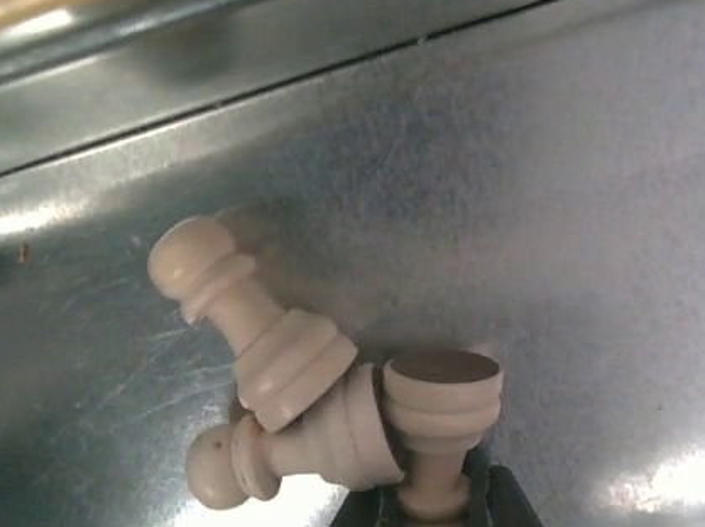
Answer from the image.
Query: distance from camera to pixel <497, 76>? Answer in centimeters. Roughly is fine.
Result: In camera coordinates, pixel <497, 76> has a depth of 9 centimeters.
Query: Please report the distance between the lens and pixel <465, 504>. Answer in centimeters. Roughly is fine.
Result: Looking through the camera, pixel <465, 504> is about 9 centimeters away.
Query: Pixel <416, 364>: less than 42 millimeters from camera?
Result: No
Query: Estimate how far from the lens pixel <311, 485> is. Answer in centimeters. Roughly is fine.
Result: The distance between the lens and pixel <311, 485> is 10 centimeters.
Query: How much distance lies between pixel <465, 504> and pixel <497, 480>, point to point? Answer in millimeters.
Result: Going straight from pixel <465, 504> to pixel <497, 480> covers 6 millimeters.
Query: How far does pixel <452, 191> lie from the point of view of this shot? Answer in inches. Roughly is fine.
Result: From where the picture was taken, pixel <452, 191> is about 4 inches away.
